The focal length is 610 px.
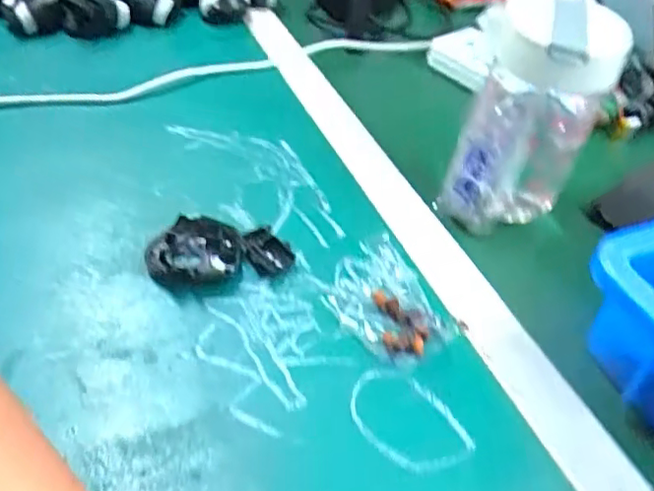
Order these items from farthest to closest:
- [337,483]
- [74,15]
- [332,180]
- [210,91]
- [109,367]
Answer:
[74,15] > [210,91] > [332,180] > [109,367] > [337,483]

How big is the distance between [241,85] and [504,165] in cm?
26.0

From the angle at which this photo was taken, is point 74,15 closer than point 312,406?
No

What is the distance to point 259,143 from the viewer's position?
19.80 inches

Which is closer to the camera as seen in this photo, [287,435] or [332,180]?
[287,435]

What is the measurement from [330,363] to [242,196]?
0.158m

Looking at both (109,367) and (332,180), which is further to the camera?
(332,180)

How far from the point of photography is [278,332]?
37.4 centimetres

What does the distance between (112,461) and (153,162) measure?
258 mm

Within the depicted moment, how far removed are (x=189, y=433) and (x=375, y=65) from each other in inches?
18.94

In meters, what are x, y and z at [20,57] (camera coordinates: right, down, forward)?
(-0.298, -0.182, 0.588)

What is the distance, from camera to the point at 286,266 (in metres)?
0.406

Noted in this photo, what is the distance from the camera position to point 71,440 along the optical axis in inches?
12.31

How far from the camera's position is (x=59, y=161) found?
1.659ft

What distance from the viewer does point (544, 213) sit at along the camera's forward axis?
488 millimetres

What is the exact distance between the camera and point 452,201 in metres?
0.472

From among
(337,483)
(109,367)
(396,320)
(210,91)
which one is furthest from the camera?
(210,91)

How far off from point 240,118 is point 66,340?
259 mm

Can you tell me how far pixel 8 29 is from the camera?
60.2cm

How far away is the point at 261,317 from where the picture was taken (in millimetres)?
379

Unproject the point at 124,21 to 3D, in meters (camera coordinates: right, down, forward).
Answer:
(-0.203, -0.225, 0.608)

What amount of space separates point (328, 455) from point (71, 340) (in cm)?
16.2

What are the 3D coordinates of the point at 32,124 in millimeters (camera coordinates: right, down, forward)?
(-252, -103, 520)
